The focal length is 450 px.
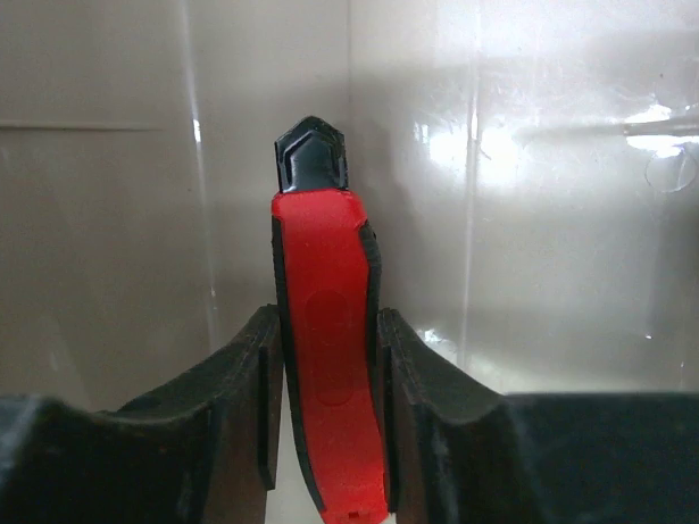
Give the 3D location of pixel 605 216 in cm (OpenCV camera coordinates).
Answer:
(7.7, -1.4, 13.3)

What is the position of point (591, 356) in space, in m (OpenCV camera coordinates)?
(0.079, 0.031, 0.143)

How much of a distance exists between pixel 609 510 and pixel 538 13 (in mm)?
137

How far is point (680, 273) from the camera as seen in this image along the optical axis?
127 mm

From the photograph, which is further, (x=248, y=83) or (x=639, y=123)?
(x=248, y=83)

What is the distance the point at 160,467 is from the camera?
5.2cm

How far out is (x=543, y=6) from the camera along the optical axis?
0.13m

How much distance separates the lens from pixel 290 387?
138 millimetres

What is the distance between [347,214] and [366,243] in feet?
0.03

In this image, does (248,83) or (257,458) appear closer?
(257,458)

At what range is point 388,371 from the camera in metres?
0.11

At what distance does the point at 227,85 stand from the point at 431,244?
0.10 meters

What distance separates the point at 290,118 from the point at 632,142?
0.11 m

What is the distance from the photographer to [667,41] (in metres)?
0.12

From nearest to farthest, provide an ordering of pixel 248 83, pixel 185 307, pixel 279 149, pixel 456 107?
1. pixel 279 149
2. pixel 456 107
3. pixel 248 83
4. pixel 185 307

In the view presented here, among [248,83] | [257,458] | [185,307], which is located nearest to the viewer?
[257,458]

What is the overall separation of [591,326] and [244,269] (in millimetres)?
133

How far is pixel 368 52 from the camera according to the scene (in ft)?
0.49

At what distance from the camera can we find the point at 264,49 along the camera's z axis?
0.16 metres

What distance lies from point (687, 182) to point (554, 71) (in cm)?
4.8

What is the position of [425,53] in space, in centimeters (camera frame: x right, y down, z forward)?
(2.4, -6.7, 14.2)

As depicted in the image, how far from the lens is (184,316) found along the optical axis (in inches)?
7.56

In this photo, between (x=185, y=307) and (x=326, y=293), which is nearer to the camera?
(x=326, y=293)
